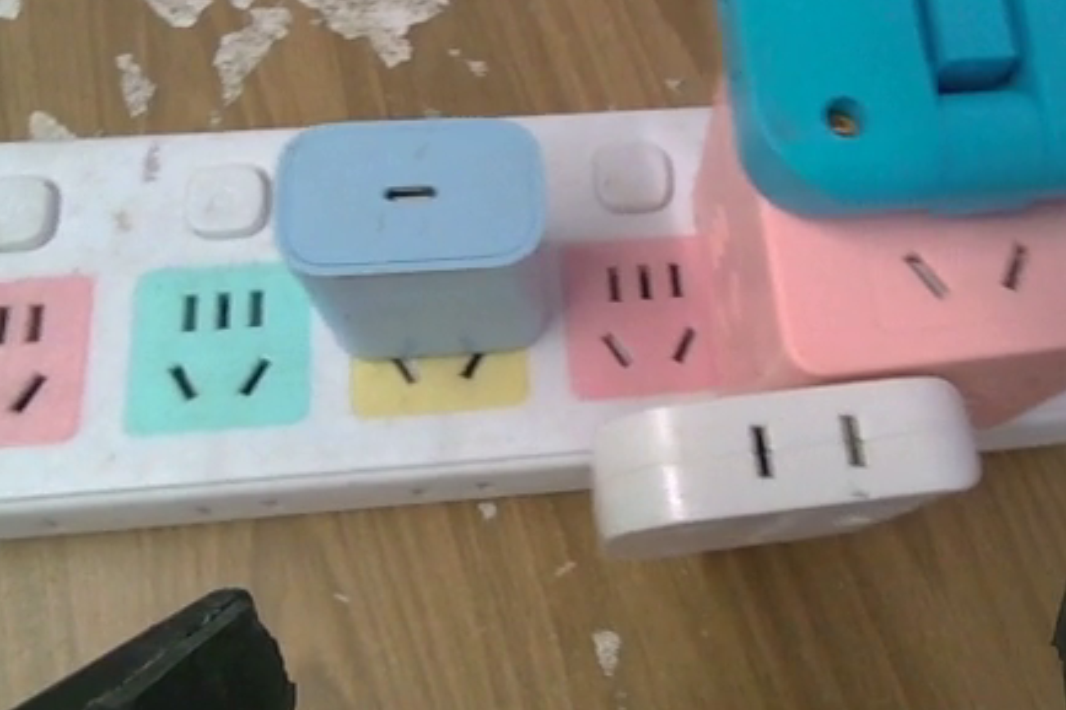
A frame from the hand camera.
- Holding which one near the lens would let the robot see less of the scene, the light-blue charger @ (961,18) or the socket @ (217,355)?
A. the socket
B. the light-blue charger
- B. the light-blue charger
- Viewing this photo on a small screen that starts at the top and scrolls down, which of the socket or the light-blue charger comes into view last?
A. the socket
B. the light-blue charger
- A. the socket
- Suppose the light-blue charger was accidentally set down in the socket's spot. To return it, should it go right or left in this view?
A. left
B. right
- B. right
- Suppose the frame gets spun around a half turn. Would the socket then be to the left or right of the light-blue charger?
A. left
B. right
- B. right
- A tally swapped the sizes of the two items. Which item, the light-blue charger or the socket, did it record as the small one?
A. the socket
B. the light-blue charger
- B. the light-blue charger
